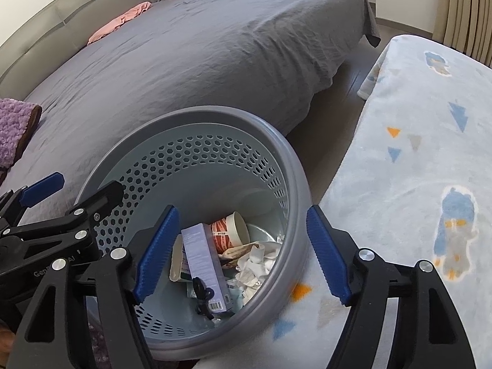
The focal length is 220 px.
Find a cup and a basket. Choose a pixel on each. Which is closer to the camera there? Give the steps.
Cup: at (230, 233), depth ≈ 35.4 cm
Basket: at (212, 161), depth ≈ 31.2 cm
Comparison: 31.2 < 35.4
Closer to the camera: basket
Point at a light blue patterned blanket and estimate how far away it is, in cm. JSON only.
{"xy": [432, 178], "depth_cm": 14.7}
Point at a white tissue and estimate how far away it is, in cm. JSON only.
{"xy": [254, 267], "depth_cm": 31.7}
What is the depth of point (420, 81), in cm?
22.4
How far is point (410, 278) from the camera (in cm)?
6.0
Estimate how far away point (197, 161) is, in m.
0.315
